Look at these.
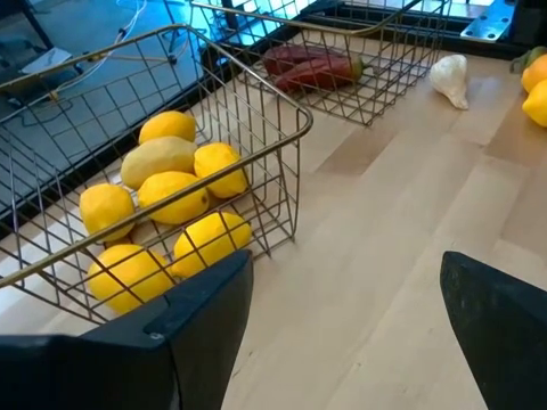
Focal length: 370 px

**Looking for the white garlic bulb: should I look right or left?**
right

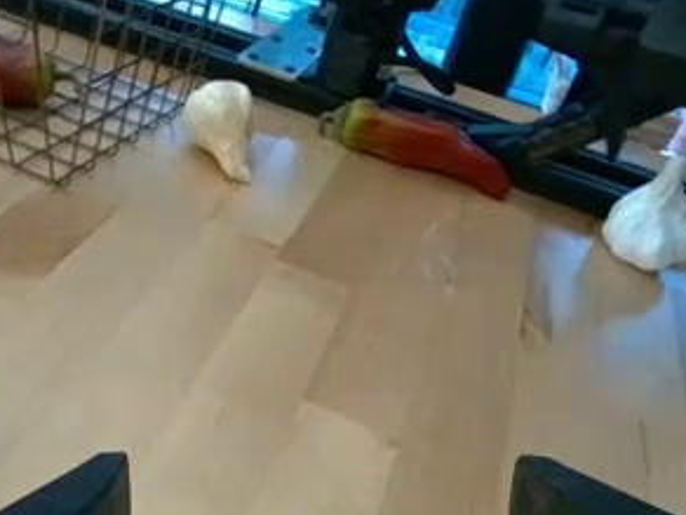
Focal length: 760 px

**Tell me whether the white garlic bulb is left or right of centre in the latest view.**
left

